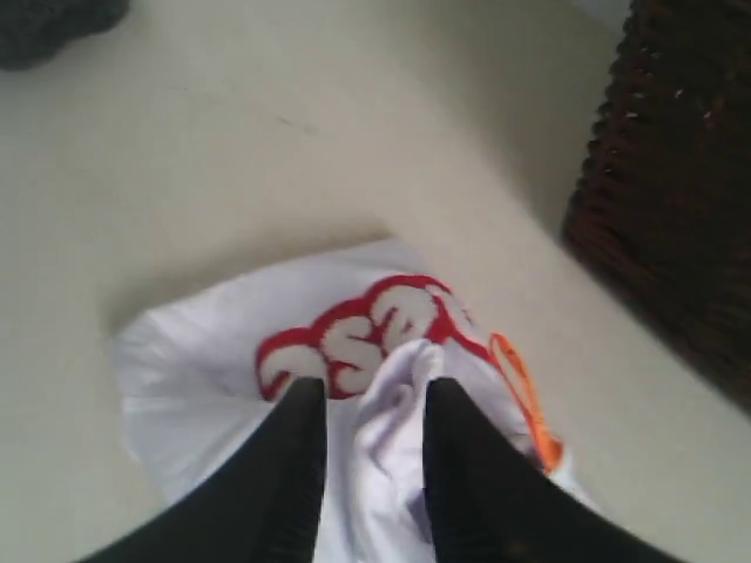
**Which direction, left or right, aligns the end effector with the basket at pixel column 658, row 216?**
Right.

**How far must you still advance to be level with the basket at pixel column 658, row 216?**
About 184 millimetres.

